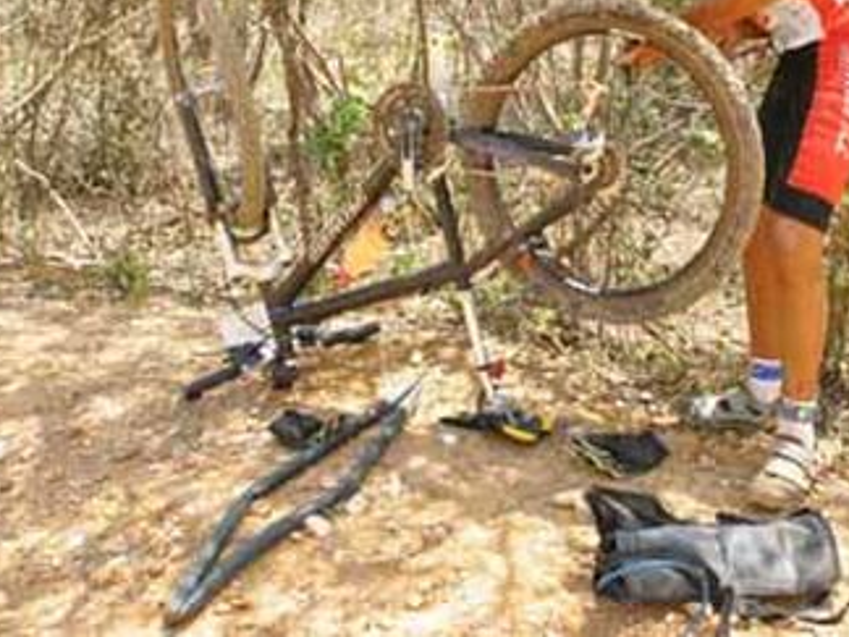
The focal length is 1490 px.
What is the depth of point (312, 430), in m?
4.035
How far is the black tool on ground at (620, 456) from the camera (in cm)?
401.2
